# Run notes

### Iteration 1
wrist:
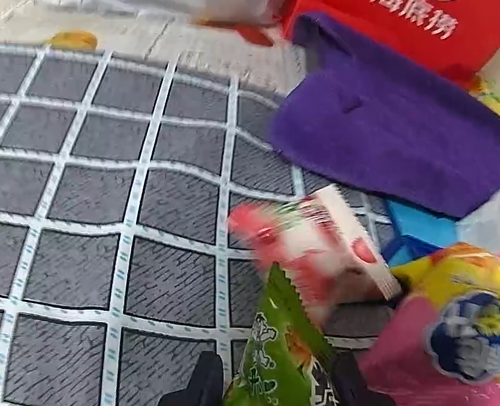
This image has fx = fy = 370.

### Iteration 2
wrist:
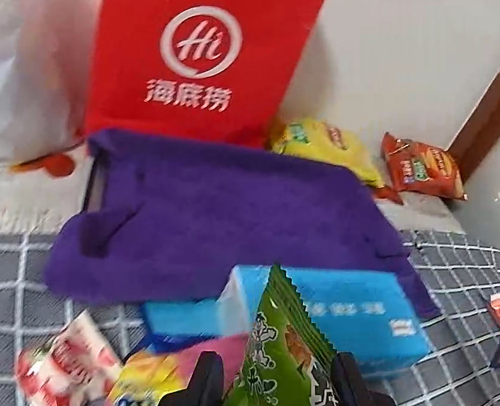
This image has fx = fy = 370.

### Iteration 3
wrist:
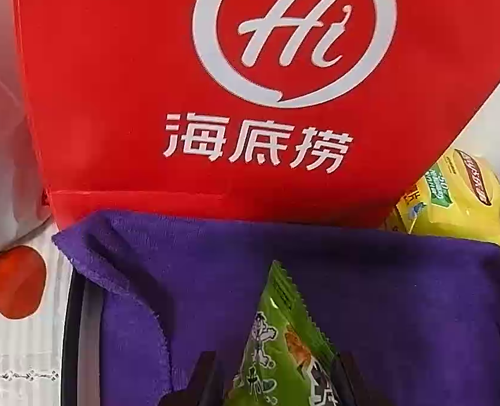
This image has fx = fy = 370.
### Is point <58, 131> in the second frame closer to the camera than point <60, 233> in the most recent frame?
no

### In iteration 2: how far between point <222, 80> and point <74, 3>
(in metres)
0.224 meters

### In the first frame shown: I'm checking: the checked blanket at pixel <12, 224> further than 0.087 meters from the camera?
yes

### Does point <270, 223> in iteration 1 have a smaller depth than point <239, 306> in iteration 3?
yes

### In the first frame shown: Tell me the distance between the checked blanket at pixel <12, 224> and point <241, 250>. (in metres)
0.103 meters

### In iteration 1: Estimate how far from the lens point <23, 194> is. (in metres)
0.144 meters

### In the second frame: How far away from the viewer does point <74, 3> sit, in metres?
0.378 meters

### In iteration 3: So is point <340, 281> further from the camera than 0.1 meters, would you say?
yes

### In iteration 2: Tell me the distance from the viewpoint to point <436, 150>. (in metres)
0.651 meters

